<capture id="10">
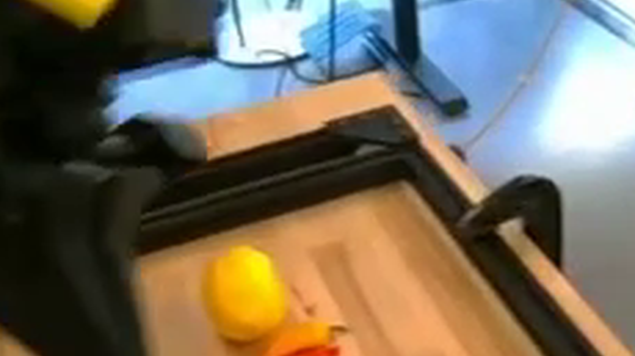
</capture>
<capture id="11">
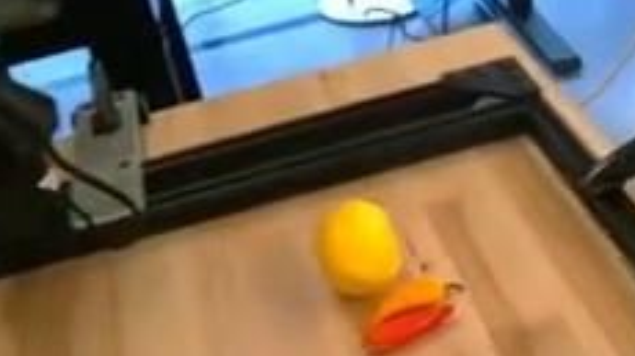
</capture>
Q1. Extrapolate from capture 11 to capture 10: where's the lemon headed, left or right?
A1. left

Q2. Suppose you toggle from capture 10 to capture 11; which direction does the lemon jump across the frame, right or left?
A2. right

